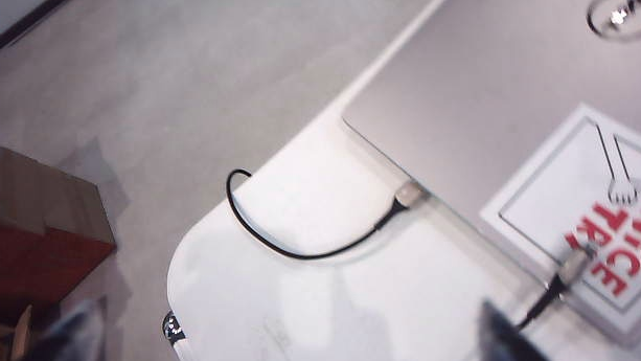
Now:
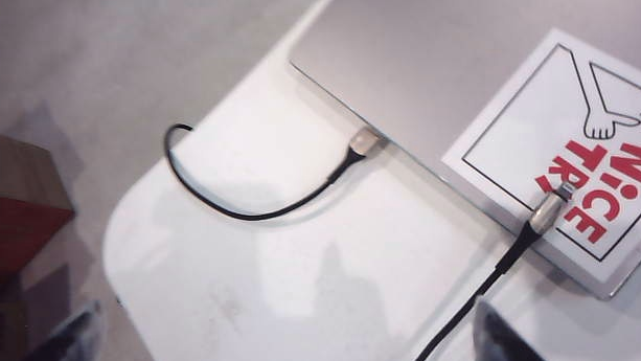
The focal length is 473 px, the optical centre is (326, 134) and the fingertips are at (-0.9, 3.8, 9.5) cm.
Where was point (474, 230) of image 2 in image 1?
[508, 280]
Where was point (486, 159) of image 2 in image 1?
[521, 216]
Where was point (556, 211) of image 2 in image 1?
[583, 266]
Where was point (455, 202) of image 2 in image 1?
[491, 254]
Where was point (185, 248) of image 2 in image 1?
[242, 282]
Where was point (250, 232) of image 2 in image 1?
[302, 271]
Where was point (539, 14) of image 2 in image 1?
[569, 90]
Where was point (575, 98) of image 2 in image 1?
[601, 167]
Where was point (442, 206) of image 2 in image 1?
[479, 257]
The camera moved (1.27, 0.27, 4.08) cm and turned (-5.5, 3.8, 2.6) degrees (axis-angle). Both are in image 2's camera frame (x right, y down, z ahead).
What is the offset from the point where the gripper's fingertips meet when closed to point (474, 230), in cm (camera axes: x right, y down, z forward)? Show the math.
Same point in image 1: (508, 280)
Lens distortion: small
Without the rotation = (508, 280) rotated by (5.5, -3.8, -2.6) degrees = (474, 222)
Shift in y = 222 − 230 = -8 px, too small to triangulate
Depth ≈ 25.1 cm
Right of the camera = (x − centre x) × depth ÷ focal length = (474 − 326) × 25.1 ÷ 473 = 7.9 cm
Down from the camera = (y − centre y) × depth ÷ focal length = (230 − 134) × 25.1 ÷ 473 = 5.1 cm
Offset = (right, down, depth) − fingertips = (7.9, 5.1, 25.1) − (-0.9, 3.8, 9.5) = (8.8, 1.3, 15.6) cm
Would closing now pinch that exact spot? no
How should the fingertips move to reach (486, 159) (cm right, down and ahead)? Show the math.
Same point in image 1: (521, 216)
Lens distortion: small
Without the rotation = (521, 216) rotated by (5.5, -3.8, -2.6) degrees = (486, 161)
Shift in y = 161 − 159 = 2 px, too small to triangulate
Depth ≈ 24.1 cm
Right of the camera = (x − centre x) × depth ÷ focal length = (486 − 326) × 24.1 ÷ 473 = 8.2 cm
Down from the camera = (y − centre y) × depth ÷ focal length = (159 − 134) × 24.1 ÷ 473 = 1.3 cm
Offset = (right, down, depth) − fingertips = (8.2, 1.3, 24.1) − (-0.9, 3.8, 9.5) = (9.1, -2.5, 14.6) cm
Would closing now pinch that exact spot? no
